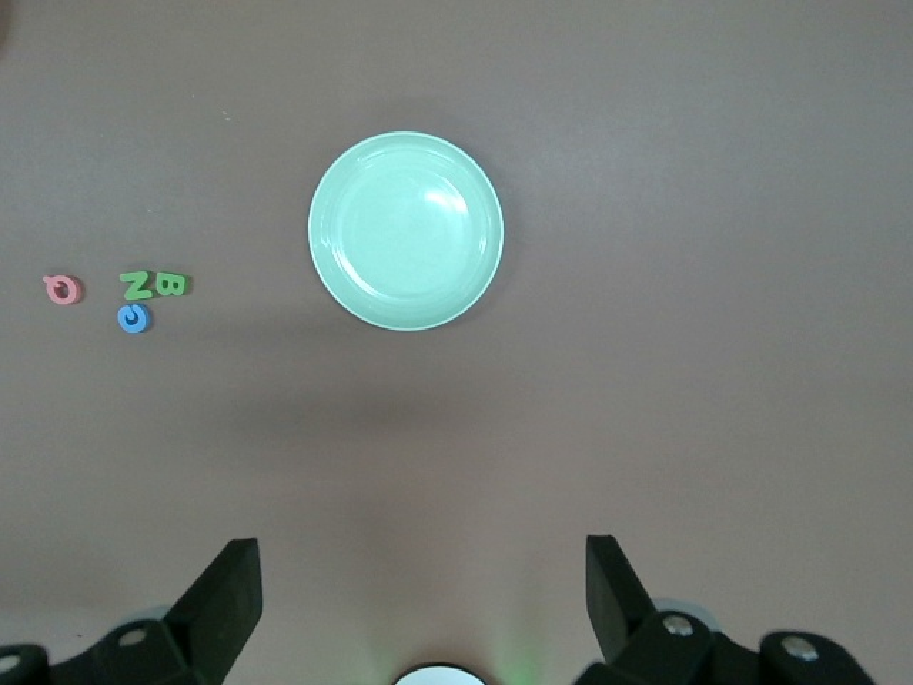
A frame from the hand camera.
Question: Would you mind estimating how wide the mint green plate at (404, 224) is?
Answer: 7.8 inches.

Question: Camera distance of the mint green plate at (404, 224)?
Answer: 22.8 inches.

